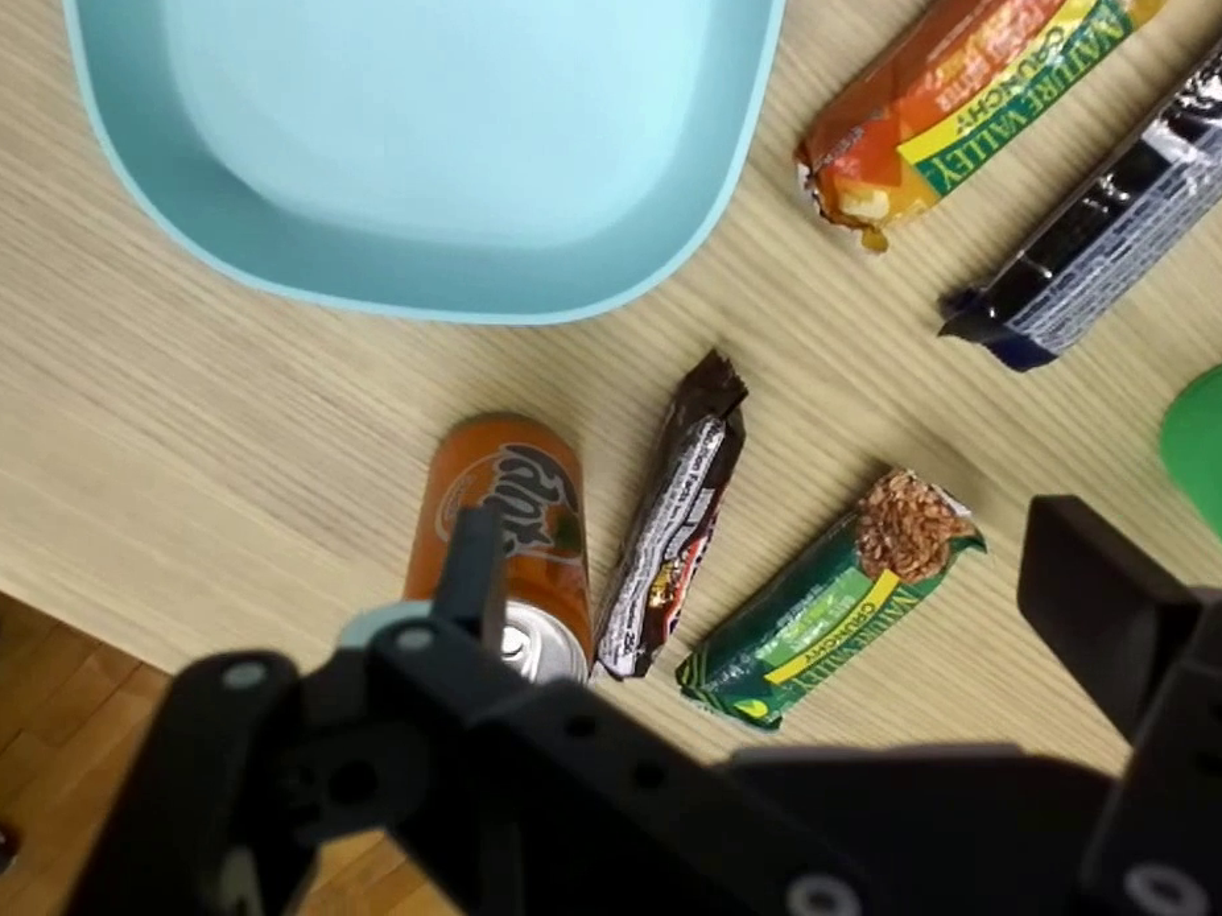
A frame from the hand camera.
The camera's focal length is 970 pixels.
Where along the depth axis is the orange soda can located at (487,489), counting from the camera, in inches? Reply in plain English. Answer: The range from the camera to the orange soda can located at (487,489) is 12.1 inches.
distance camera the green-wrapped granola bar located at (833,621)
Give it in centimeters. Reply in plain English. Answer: The green-wrapped granola bar located at (833,621) appears at a camera distance of 36.2 centimeters.
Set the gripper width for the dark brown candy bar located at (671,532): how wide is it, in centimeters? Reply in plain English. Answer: The estimated width of the dark brown candy bar located at (671,532) is 2.9 centimeters.
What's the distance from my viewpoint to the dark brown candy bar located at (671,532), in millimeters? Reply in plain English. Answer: The dark brown candy bar located at (671,532) appears at a camera distance of 342 millimeters.
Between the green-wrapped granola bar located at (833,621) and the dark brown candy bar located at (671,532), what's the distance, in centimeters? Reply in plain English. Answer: The 3D distance between the green-wrapped granola bar located at (833,621) and the dark brown candy bar located at (671,532) comes to 7.4 centimeters.
